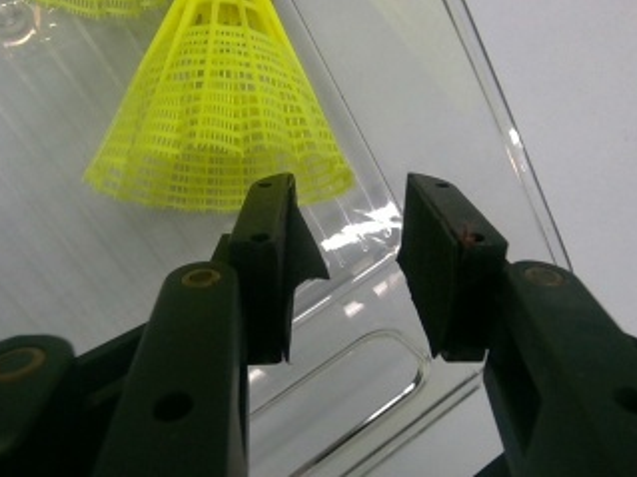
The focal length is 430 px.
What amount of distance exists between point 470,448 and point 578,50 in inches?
7.09

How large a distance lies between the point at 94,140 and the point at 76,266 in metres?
0.040

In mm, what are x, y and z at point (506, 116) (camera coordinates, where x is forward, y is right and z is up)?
(172, 76, 49)

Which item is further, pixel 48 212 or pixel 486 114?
pixel 486 114

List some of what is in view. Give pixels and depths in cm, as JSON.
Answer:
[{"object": "tray floor", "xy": [4, 246], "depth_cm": 13.1}]

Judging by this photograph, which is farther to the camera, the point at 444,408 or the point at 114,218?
the point at 444,408

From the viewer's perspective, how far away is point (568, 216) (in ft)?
0.623

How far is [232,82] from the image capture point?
0.289 feet

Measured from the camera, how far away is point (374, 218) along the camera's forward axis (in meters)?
0.164

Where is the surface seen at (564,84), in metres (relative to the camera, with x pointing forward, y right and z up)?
(0.177, 0.102, 0.064)

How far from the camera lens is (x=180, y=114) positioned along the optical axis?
8.5cm

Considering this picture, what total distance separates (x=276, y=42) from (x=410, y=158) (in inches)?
3.06

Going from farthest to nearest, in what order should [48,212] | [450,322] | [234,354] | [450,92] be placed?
[450,92] > [48,212] > [450,322] > [234,354]

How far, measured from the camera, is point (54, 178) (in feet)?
0.433

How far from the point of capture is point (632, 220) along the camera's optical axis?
0.201m

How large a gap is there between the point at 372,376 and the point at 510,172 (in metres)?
0.101

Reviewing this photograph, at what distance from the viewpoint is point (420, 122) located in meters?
0.162

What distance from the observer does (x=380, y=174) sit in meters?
0.162
